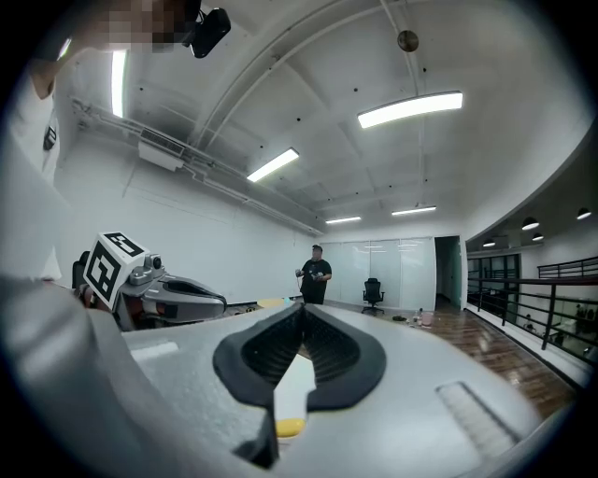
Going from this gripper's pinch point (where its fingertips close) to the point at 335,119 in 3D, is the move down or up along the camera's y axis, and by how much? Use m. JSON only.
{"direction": "up", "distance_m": 2.060}

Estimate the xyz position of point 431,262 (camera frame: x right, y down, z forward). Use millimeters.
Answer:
(3975, 835, 3515)

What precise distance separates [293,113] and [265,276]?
4.079 meters

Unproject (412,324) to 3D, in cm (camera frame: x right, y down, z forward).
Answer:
(244.2, 199.7, 241.9)

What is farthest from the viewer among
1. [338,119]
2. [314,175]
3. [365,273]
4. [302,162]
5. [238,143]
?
[365,273]

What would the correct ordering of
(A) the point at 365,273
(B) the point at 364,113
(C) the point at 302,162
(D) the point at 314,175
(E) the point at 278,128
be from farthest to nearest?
(A) the point at 365,273 > (D) the point at 314,175 > (C) the point at 302,162 > (E) the point at 278,128 > (B) the point at 364,113

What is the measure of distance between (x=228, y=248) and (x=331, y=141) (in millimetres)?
3419

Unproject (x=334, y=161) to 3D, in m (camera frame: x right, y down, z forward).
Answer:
(0.701, -1.761, 3.082)

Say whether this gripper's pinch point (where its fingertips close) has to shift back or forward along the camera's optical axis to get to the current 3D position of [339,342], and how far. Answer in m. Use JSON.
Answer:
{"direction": "back", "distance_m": 0.043}

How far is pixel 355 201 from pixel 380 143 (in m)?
2.243

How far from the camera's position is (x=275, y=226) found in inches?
179.55

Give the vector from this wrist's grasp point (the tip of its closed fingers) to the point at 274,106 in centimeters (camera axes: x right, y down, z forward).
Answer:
(-48.4, -216.4, 169.2)

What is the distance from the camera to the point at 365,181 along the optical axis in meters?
3.703

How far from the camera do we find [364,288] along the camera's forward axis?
4587 mm

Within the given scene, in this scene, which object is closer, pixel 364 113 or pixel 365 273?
pixel 364 113

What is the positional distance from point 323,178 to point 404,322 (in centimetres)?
425.0

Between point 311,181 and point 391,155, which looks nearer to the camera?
point 391,155

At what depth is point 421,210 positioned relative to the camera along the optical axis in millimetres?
3033

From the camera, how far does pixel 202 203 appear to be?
2.883 metres

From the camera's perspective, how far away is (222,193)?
3.287m

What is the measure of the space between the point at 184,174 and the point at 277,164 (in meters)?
2.392

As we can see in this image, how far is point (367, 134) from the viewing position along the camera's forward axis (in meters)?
2.210

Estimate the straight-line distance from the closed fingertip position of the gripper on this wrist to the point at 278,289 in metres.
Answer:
4.723

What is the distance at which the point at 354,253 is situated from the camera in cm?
514.5

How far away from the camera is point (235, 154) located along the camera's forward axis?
287.4 cm

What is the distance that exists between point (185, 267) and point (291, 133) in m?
3.542

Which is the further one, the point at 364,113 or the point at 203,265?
the point at 203,265
